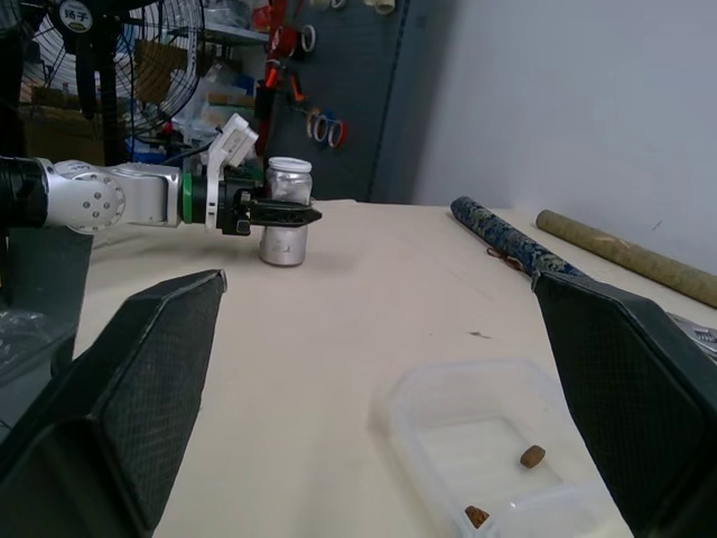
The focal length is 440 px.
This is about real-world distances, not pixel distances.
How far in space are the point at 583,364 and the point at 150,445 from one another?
7.5cm

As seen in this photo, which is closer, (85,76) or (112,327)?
(112,327)

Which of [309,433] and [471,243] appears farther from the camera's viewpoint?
[471,243]

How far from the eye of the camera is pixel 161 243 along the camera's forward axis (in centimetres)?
49.9

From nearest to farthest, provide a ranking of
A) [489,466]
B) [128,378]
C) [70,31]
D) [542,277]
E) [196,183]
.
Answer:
[128,378] < [542,277] < [489,466] < [196,183] < [70,31]

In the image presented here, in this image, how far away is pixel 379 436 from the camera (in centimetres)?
29.4

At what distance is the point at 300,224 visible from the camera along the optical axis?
1.546 feet

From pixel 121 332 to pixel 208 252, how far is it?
45.2 centimetres

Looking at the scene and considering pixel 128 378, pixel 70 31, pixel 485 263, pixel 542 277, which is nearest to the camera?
pixel 128 378

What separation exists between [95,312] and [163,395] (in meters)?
0.346

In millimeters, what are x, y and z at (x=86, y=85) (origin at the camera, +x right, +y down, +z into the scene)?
(-630, -429, 1034)

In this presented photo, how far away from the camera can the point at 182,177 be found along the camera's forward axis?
16.76 inches

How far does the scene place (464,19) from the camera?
1057 mm

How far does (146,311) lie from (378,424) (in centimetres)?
26.0

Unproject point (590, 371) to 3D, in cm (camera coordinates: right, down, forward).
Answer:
(4.3, 1.9, 7.9)

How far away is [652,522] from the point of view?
0.064 meters

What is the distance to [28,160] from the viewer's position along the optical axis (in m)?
0.361

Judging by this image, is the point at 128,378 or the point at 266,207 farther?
the point at 266,207

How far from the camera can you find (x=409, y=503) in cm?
24.9

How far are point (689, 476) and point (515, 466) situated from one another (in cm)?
26.0

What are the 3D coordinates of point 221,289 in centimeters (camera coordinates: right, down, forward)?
(-3.1, 0.5, 10.2)

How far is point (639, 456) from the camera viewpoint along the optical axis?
0.066m
